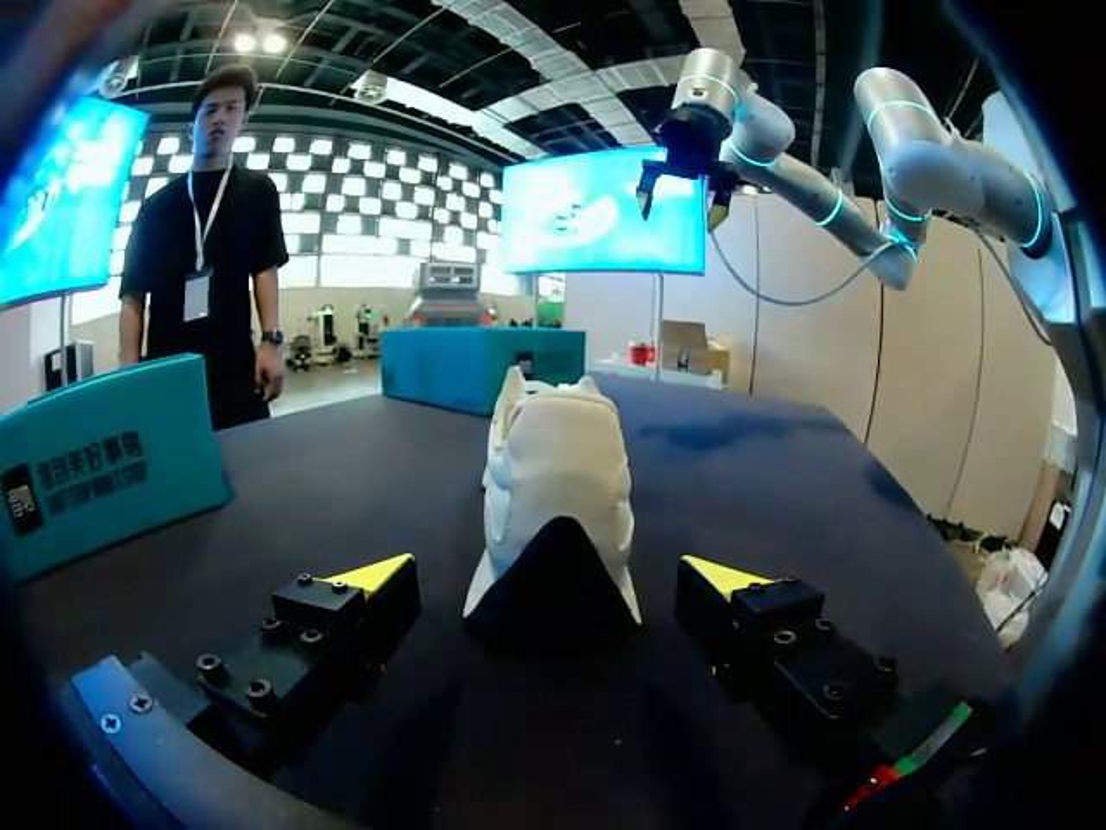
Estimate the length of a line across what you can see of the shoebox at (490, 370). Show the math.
Real size: about 44.2 cm
Edges: (382, 370), (583, 370)
Size in the image = 583 - 382 = 201 px
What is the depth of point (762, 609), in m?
0.06
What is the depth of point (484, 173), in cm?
701.4
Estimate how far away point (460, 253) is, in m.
7.06
